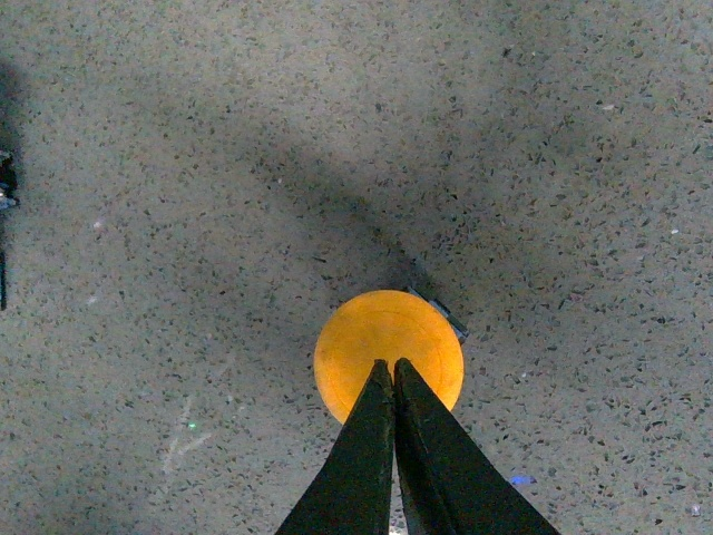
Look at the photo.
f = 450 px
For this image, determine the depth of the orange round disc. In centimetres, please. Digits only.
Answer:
11
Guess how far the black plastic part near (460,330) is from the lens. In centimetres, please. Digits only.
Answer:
16
